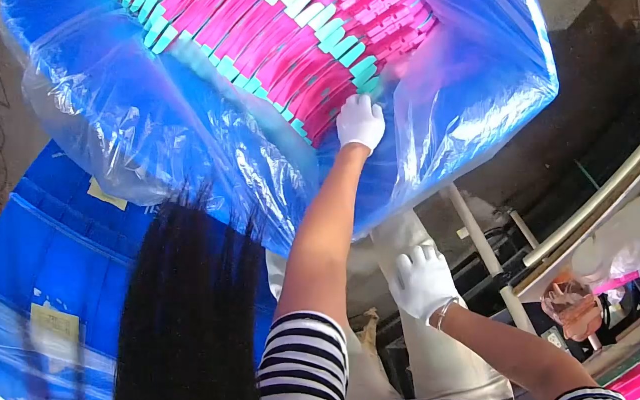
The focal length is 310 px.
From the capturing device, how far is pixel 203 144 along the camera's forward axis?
0.430 m

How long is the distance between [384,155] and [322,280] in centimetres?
27.2

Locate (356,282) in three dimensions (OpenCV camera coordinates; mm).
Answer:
(168, 406, 1490)

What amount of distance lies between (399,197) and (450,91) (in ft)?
0.575

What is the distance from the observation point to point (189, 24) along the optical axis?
477mm

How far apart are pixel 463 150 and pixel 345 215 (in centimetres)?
18.9

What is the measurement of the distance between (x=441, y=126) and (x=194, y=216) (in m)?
0.388

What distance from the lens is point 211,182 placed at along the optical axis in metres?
0.438

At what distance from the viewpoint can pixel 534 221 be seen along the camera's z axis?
1.167m

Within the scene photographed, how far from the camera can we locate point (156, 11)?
17.20 inches

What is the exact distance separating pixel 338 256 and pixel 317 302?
0.232 feet

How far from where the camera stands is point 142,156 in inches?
14.26

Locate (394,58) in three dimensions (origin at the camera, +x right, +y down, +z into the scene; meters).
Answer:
(0.141, -0.281, 0.555)

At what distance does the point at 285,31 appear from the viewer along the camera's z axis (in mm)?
533

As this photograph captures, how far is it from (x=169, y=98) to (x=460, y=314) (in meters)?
0.528

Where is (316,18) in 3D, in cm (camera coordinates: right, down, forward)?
(-2.0, -32.7, 49.6)

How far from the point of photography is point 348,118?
0.553 m

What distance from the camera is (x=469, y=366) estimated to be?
0.421m
